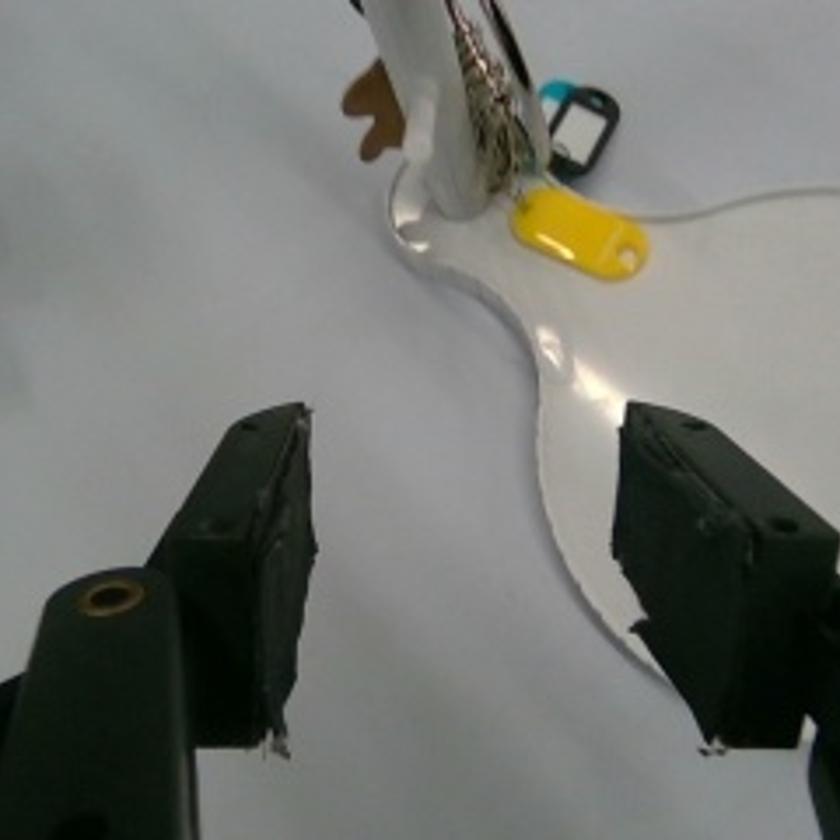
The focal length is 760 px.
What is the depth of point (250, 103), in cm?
32.6
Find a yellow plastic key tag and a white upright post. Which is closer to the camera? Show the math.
Yellow plastic key tag: at (579, 232), depth ~ 26.3 cm
White upright post: at (439, 106), depth ~ 21.5 cm
Comparison: 21.5 < 26.3
Closer: white upright post
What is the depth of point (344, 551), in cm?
26.6
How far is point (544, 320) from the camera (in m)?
0.259
